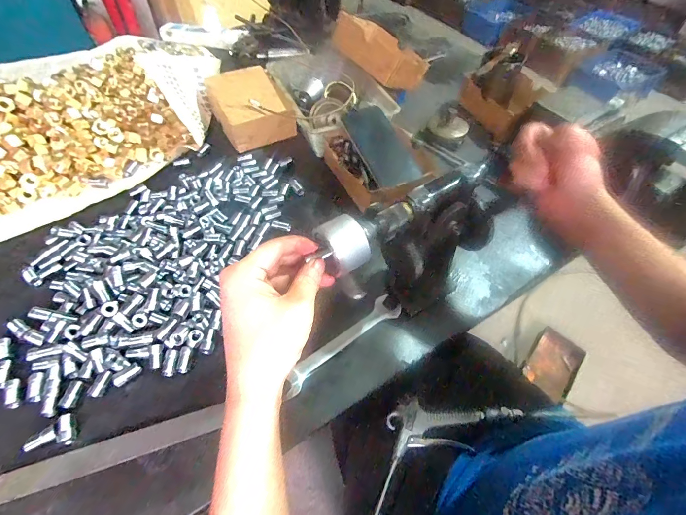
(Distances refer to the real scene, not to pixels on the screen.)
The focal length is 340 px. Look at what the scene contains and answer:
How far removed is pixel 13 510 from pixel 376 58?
788 millimetres

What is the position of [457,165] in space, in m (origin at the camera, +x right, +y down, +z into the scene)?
(0.206, -0.167, 0.616)

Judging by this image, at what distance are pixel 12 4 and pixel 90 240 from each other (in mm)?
1807

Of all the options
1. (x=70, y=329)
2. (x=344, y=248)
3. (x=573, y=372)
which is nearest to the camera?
(x=344, y=248)

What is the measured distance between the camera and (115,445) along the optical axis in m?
0.333

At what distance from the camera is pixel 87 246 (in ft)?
1.546

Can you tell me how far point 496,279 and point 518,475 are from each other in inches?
9.41

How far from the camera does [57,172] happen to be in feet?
1.764

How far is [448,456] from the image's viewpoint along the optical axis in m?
0.435

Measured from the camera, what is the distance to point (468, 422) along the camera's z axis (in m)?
0.460

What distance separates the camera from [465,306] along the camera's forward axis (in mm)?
450

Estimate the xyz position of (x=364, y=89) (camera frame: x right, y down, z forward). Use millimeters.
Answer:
(41, -325, 661)

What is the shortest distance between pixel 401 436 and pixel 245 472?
11.88 inches

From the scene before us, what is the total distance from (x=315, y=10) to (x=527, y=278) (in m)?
0.838

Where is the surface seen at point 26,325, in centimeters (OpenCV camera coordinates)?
(-37.0, 7.9, 40.0)

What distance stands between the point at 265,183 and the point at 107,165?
0.859 ft

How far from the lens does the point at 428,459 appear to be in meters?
0.433

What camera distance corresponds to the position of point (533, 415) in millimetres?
460

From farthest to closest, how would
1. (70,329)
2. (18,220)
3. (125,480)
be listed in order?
(18,220) → (70,329) → (125,480)

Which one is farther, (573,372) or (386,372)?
(573,372)

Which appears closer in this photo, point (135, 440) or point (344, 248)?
point (344, 248)

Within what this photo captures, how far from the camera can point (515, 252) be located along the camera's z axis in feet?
1.660
